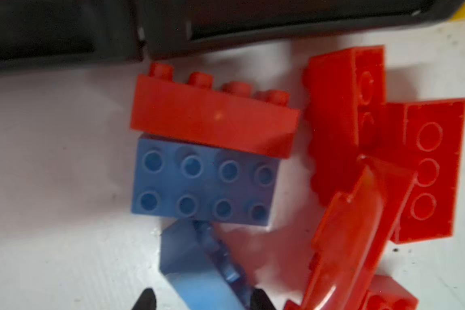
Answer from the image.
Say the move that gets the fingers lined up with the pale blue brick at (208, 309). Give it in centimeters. 0.3 right / 1.8 down
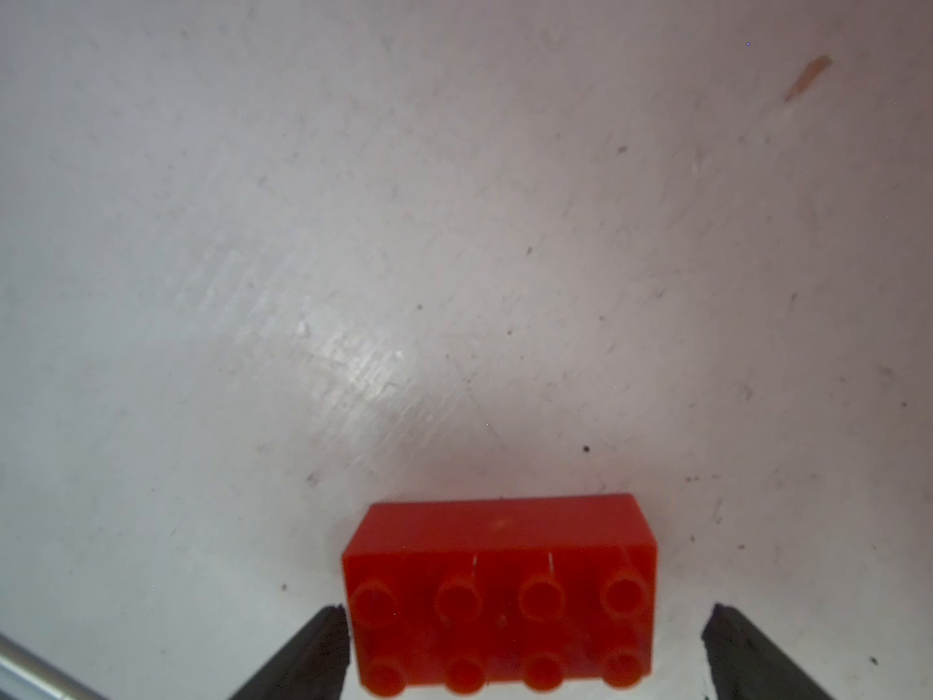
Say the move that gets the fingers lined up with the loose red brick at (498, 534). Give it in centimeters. 0.7 left / 2.1 up
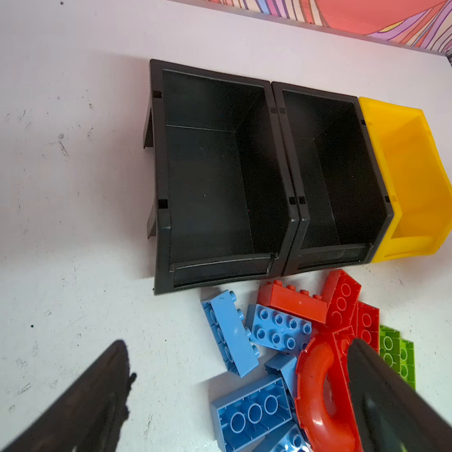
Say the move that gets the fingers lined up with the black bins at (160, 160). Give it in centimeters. 6.0 left / 1.5 up
